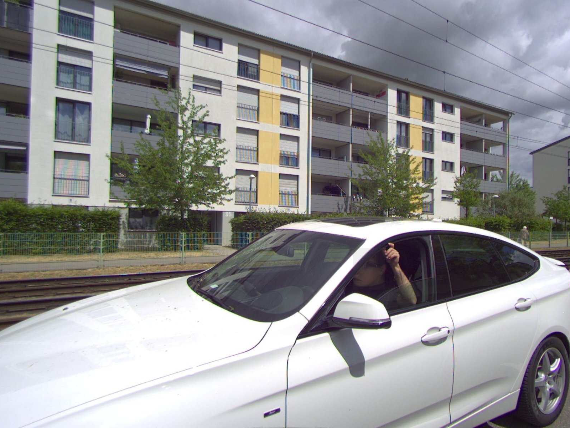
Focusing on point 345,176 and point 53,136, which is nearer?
point 53,136

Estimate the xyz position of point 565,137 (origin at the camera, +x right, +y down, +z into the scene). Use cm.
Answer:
(4492, -1180, 5543)

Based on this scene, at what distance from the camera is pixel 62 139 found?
62.0 ft

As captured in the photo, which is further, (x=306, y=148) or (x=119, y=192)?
(x=306, y=148)

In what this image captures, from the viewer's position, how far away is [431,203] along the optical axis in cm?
3262

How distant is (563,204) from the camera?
3558 centimetres

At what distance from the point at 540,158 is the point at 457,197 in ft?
135

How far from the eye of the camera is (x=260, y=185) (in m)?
24.3

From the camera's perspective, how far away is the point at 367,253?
6.63ft

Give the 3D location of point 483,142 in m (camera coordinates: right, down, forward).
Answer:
(22.78, -7.80, 39.72)

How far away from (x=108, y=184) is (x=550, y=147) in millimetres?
66247

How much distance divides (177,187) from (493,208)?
2950 cm

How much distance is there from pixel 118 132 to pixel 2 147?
235 inches

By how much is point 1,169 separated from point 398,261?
21506 millimetres

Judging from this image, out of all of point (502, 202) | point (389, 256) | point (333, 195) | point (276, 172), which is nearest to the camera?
point (389, 256)

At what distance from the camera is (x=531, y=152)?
5989cm

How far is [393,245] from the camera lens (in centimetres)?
238

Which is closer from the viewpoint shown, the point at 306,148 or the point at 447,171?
the point at 306,148

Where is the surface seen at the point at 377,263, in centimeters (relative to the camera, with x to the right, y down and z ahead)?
(63, 32, 237)

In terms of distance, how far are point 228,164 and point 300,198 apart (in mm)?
5886

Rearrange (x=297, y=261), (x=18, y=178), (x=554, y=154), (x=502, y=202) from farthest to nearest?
(x=554, y=154)
(x=502, y=202)
(x=18, y=178)
(x=297, y=261)

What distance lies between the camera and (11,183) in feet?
58.7

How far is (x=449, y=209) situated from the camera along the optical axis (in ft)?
111
